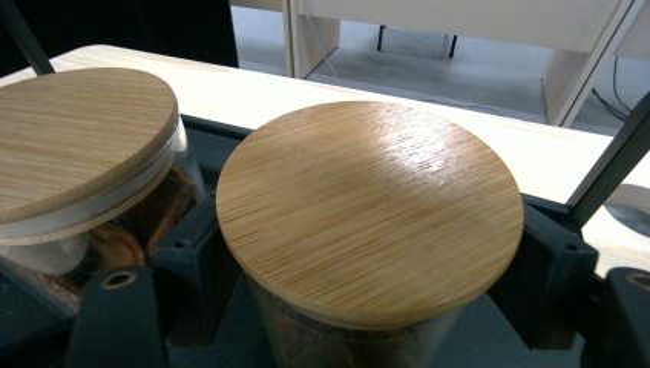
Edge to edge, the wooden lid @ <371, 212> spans fifty-four millimetres.
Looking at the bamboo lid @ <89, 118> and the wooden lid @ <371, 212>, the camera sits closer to the wooden lid.
